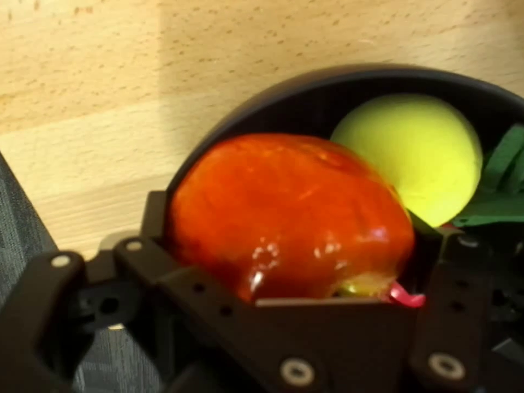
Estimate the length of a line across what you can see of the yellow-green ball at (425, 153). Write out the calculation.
Physical size ≈ 5.1 cm
Opposite edges: (368, 101), (472, 195)
Size in pixels = √((472 − 368)² + (195 − 101)²) = 140 px
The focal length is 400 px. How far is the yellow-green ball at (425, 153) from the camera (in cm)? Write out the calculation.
Distance = focal length × physical size / size in pixels = 400 × 5.1 / 140 = 14.6 cm
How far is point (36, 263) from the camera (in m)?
0.108
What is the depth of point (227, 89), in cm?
19.6
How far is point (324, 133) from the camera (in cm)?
18.9
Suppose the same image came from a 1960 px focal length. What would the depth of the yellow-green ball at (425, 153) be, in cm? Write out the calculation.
Distance = focal length × physical size / size in pixels = 1960 × 5.1 / 140 = 71.4 cm
